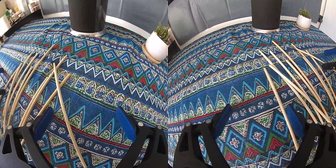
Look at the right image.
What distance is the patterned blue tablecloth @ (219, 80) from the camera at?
5.9 in

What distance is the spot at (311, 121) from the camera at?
2.3 in

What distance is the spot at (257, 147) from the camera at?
3.5 in

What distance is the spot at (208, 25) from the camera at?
12.7 in

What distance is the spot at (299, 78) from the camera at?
5.4 in

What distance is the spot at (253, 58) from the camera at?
6.7 in

